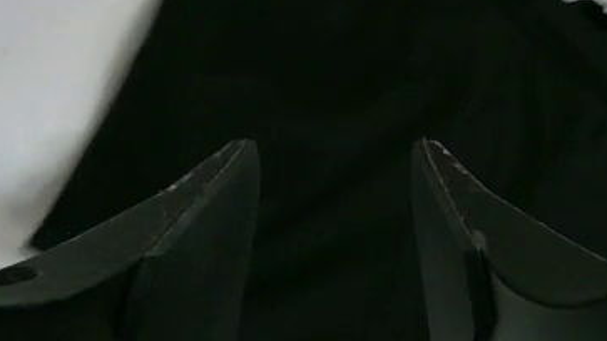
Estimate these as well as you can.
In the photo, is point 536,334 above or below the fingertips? Below
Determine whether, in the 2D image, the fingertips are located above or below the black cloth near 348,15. Below
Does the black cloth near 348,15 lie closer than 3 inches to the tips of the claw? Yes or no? No
